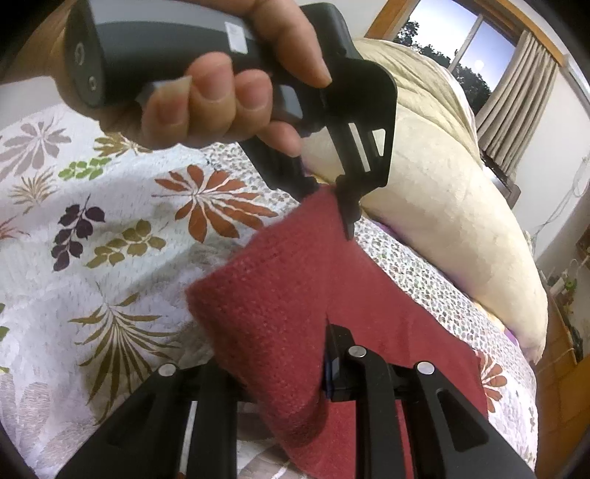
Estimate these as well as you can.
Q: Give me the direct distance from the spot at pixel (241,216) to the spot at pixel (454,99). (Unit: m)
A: Roughly 0.750 meters.
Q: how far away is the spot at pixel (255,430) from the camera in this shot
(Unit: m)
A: Roughly 0.128 meters.
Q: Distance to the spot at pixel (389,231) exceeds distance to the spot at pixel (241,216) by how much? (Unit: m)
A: Roughly 0.183 meters.
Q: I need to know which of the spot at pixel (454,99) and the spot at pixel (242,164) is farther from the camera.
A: The spot at pixel (454,99).
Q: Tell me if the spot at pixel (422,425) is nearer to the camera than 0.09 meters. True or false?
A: True.
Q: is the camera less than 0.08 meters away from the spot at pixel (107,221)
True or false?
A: False.
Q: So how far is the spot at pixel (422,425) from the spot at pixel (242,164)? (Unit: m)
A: Roughly 0.413 meters.
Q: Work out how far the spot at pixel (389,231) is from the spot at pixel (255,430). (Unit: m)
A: Roughly 0.451 meters.
